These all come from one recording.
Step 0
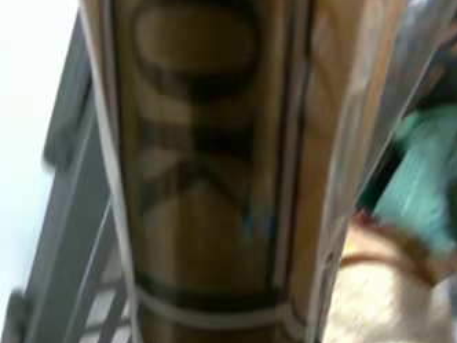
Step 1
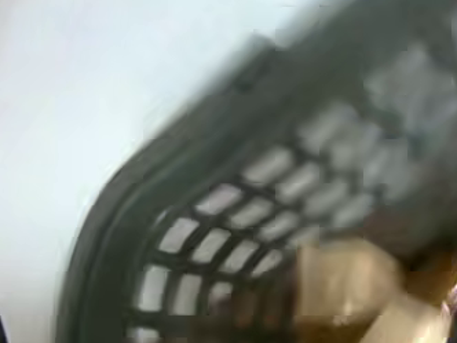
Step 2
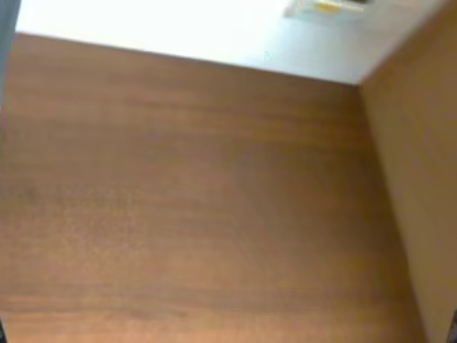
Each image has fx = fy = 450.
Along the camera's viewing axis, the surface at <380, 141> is 82 centimeters out.
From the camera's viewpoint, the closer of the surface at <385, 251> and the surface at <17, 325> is the surface at <17, 325>.
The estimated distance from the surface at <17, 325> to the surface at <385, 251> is 54 centimeters.
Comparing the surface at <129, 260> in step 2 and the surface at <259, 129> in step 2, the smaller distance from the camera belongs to the surface at <129, 260> in step 2.
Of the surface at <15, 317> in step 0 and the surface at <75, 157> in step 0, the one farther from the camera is the surface at <15, 317> in step 0.
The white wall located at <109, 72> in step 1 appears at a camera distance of 27 centimeters.
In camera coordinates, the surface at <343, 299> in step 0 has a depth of 27 centimeters.
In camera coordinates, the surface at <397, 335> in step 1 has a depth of 25 centimeters.
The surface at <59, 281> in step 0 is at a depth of 24 centimeters.
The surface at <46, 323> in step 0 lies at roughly 25 centimeters from the camera.
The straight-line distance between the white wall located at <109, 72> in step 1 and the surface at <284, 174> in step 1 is 13 centimeters.
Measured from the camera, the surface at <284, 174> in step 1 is 22 centimeters away.
